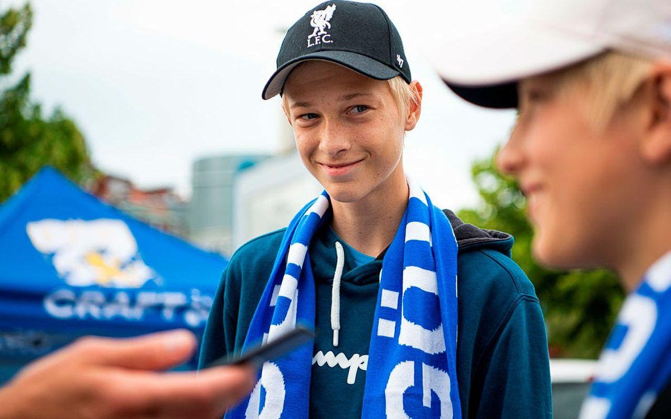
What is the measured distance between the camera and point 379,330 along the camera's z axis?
209 centimetres

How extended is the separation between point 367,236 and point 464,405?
0.59 meters

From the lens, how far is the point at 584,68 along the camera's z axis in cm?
111

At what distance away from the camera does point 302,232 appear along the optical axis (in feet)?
7.70

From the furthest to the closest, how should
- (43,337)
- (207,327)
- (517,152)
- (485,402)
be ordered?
(43,337)
(207,327)
(485,402)
(517,152)

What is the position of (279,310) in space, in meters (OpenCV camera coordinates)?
(-0.16, 0.29, 2.21)

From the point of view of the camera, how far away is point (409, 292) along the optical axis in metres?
2.13

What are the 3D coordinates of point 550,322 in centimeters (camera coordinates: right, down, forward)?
(669, 350, 2398)

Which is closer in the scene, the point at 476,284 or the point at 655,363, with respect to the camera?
the point at 655,363

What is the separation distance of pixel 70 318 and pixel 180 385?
14.5ft

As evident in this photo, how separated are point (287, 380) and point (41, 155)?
16119 mm

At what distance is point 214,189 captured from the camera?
22281 mm

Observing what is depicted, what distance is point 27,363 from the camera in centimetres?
526

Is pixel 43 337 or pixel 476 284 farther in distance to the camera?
pixel 43 337

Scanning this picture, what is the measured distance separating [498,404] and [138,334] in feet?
12.4

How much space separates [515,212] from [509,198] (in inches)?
22.7

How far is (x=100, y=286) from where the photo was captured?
5133mm

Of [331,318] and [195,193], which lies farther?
[195,193]

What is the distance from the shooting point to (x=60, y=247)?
532 centimetres

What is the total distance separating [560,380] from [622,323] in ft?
18.0

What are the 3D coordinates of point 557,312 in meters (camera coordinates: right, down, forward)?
(6.56, 3.04, 22.75)

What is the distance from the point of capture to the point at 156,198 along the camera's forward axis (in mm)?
42344

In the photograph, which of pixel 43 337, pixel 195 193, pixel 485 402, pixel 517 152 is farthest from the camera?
pixel 195 193
